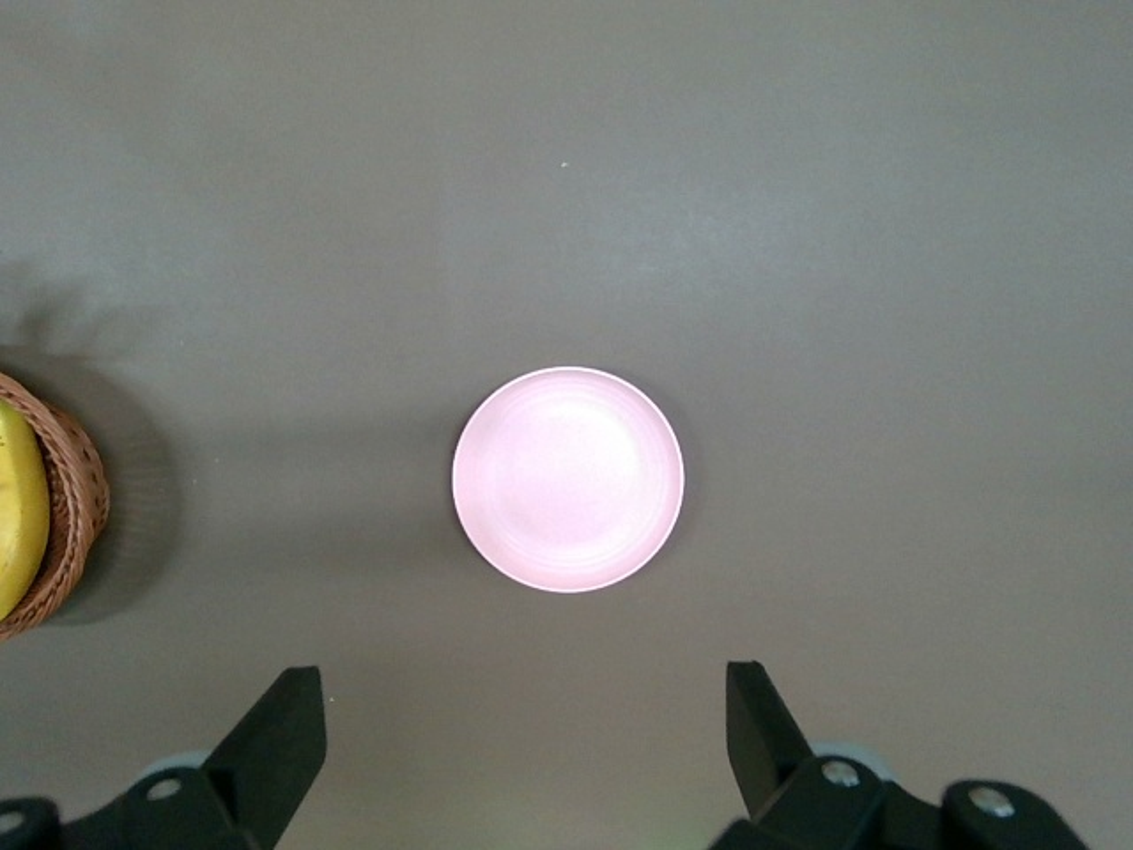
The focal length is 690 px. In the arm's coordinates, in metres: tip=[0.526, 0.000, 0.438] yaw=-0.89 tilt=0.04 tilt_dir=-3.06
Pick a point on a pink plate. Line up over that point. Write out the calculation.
Pink plate: at (569, 470)
Where the gripper would land: (563, 424)
Offset right in the picture ≈ 0.005 m
Offset up in the picture ≈ -0.040 m
Picture right, in the arm's axes = (cos(yaw), sin(yaw)) = (cos(-0.89), sin(-0.89)) = (0.629, -0.777)
Picture up, in the arm's axes = (-sin(yaw), cos(yaw)) = (0.777, 0.629)
Move = offset right × picture right + offset up × picture up = 0.005 × (0.629, -0.777) + (-0.040) × (0.777, 0.629) = (-0.028, -0.029) m
Target = tip + move = (0.526, 0.000) + (-0.028, -0.029) = (0.498, -0.029) m
Length of the move = √((-0.028)² + (-0.029)²) = 0.040 m
Lined up already (within 0.02 m)? 0.040 ≥ 0.02, so no
